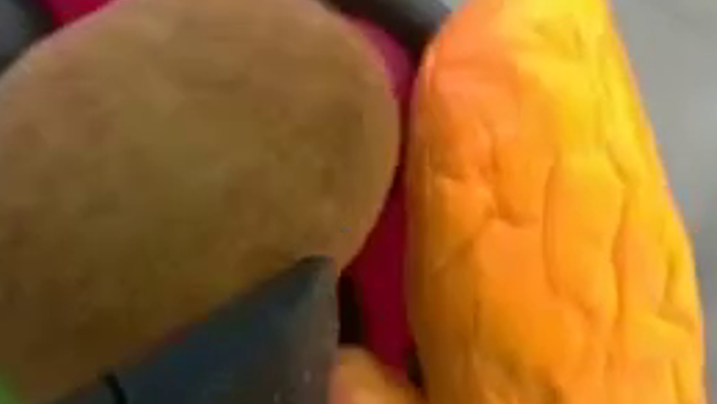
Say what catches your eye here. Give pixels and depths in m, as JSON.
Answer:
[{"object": "brown fruit", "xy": [142, 181], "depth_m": 0.119}, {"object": "orange fruit", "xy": [546, 280], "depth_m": 0.146}]

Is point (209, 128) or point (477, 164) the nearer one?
point (209, 128)

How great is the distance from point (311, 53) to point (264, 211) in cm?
2.4

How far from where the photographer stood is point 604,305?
14.6 cm

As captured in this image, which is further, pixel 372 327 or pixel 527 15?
pixel 372 327

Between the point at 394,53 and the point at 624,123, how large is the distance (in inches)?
2.08

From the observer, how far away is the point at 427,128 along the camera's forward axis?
154 mm

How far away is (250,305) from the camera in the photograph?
0.096 m

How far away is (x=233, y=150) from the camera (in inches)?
4.77

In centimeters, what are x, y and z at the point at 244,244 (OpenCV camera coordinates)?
(-1.4, 0.5, 12.2)

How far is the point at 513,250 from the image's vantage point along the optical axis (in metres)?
0.147

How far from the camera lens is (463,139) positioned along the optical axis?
0.494 ft

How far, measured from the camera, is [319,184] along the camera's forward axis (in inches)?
4.96

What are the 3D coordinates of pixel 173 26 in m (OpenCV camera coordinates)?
(-0.025, -0.024, 0.127)

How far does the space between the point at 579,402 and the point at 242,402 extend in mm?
80

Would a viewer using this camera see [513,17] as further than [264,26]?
Yes

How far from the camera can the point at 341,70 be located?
0.130 meters

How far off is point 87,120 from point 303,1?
0.036 meters
